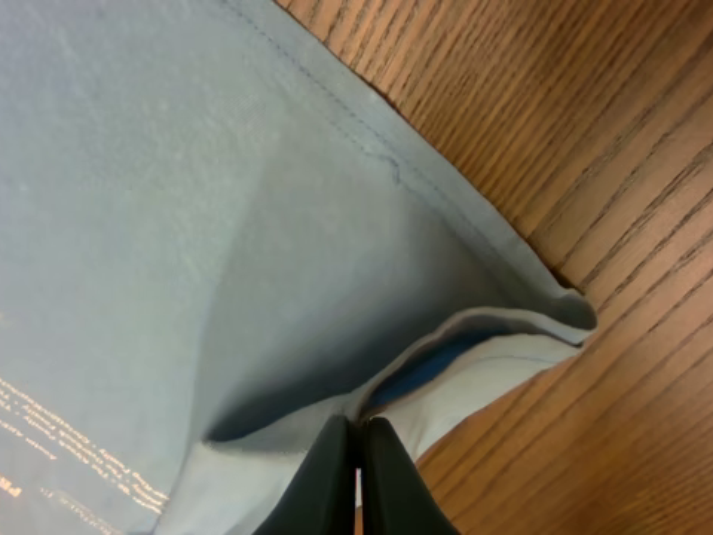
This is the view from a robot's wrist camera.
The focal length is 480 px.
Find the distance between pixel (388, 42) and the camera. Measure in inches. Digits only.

5.6

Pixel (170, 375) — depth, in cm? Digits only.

22.8

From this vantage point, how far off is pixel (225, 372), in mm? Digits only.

220

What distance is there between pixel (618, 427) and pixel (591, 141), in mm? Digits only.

115

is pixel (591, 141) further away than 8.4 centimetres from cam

yes

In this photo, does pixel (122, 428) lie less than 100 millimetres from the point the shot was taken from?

no

